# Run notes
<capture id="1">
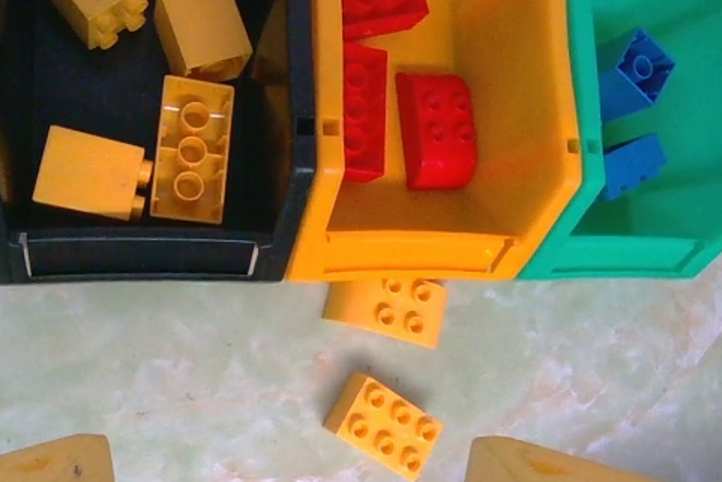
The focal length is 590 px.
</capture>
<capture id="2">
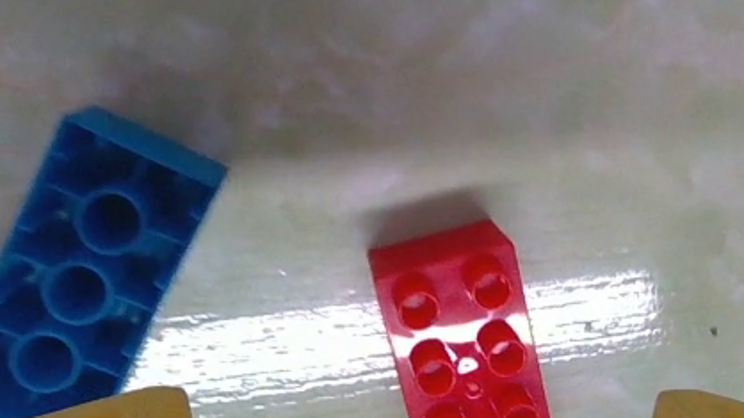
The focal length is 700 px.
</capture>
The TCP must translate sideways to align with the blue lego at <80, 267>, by 7 cm to the left.
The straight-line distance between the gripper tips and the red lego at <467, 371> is 7 cm.
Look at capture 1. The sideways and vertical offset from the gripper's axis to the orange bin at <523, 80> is 11 cm to the right and 0 cm up.
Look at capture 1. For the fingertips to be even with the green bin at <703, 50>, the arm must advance 26 cm.
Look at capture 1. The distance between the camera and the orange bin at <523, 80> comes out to 28 cm.
